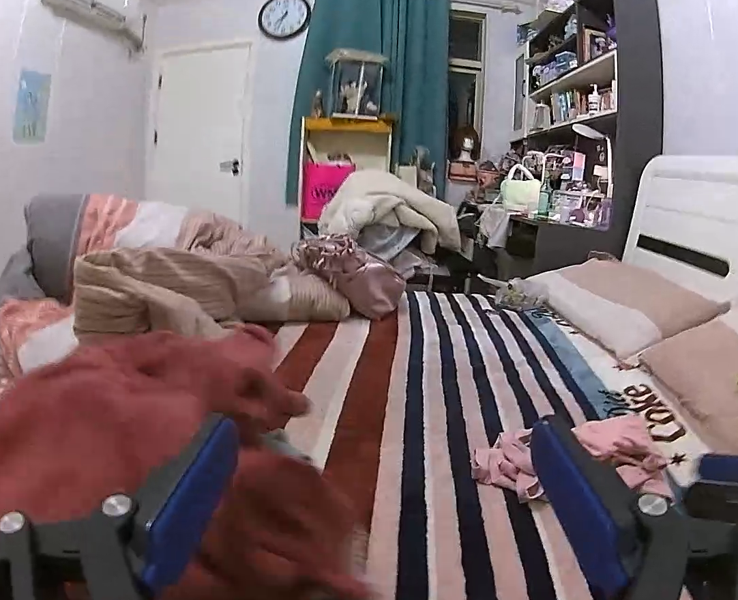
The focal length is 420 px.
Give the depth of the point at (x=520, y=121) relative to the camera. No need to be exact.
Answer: roughly 2.73m
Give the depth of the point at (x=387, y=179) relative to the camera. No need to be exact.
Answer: roughly 1.95m
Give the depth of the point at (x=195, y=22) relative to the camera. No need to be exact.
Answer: roughly 2.68m
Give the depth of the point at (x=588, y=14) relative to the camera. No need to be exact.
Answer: roughly 1.58m
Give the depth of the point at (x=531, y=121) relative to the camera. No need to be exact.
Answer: roughly 2.45m
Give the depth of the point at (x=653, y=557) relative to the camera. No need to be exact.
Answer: roughly 0.05m
